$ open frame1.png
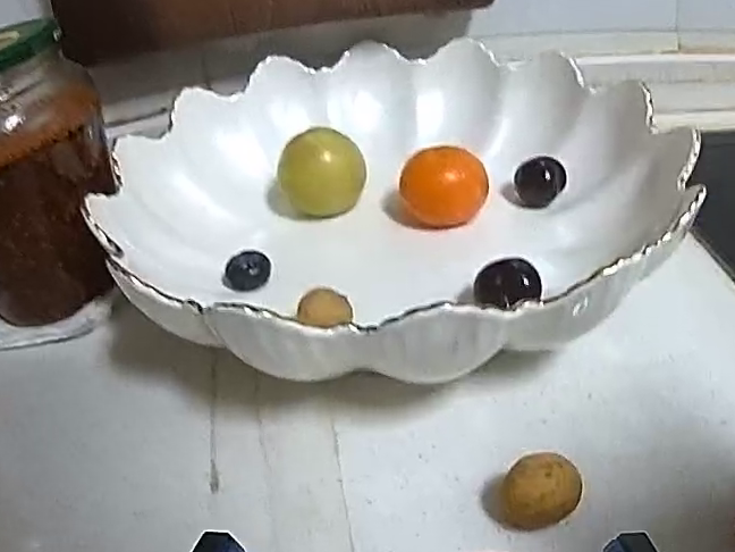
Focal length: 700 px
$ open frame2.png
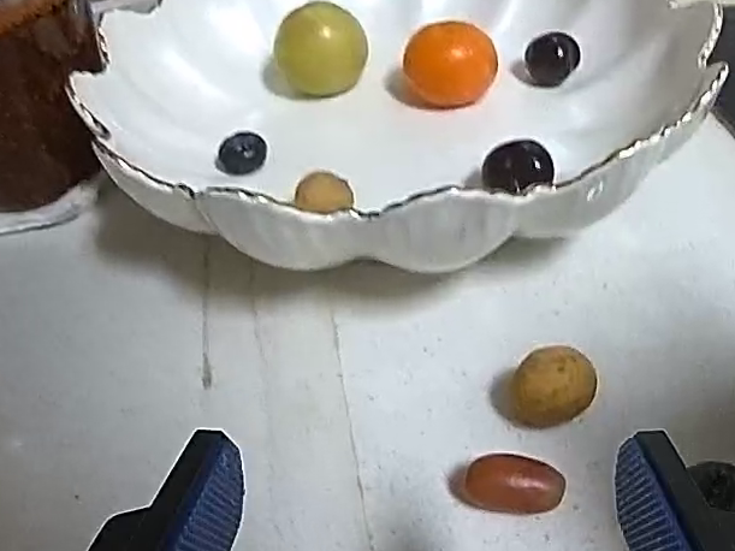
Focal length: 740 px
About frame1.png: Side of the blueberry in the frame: left.
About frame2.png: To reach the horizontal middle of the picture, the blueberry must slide right.
